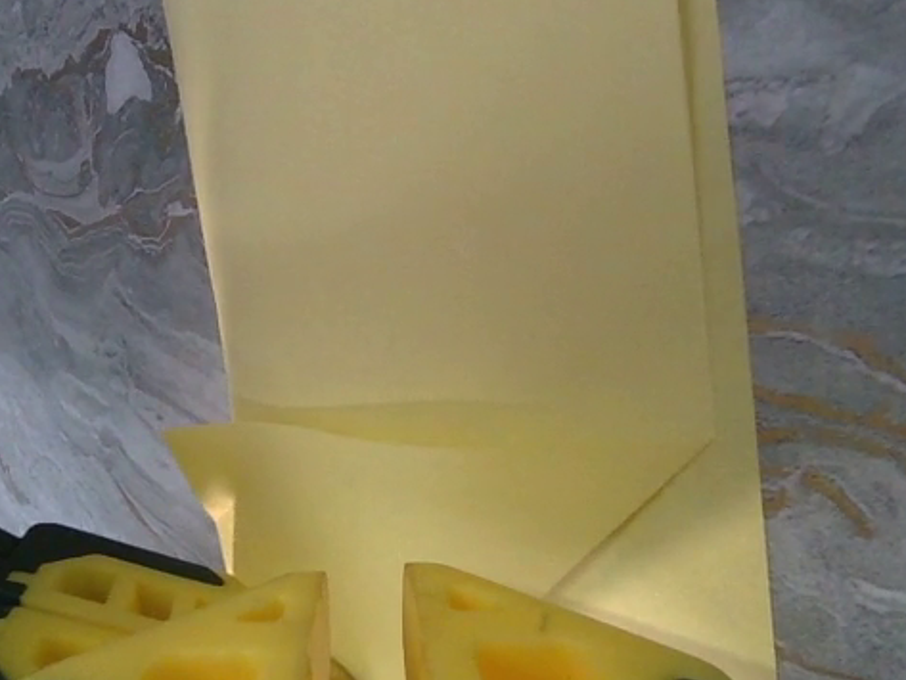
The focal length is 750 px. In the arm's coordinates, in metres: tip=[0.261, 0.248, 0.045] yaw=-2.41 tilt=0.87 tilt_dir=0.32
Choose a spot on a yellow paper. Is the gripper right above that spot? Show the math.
Yellow paper: pixel (447, 62)
Where the gripper would land: (509, 534)
Error right in the picture ≈ -0.009 m
Error up in the picture ≈ 0.070 m
Picture right, in the arm's axes = (cos(yaw), sin(yaw)) = (cos(-2.41), sin(-2.41)) = (-0.744, -0.668)
Picture up, in the arm's axes = (-sin(yaw), cos(yaw)) = (0.668, -0.744)
Move = error right × picture right + error up × picture up = -0.009 × (-0.744, -0.668) + 0.070 × (0.668, -0.744) = (0.053, -0.046) m
Goal = tip + move = (0.261, 0.248) + (0.053, -0.046) = (0.314, 0.202) m
Length of the move = √(0.053² + (-0.046)²) = 0.070 m
Lined up (within 0.02 m)? 0.070 ≥ 0.02, so no
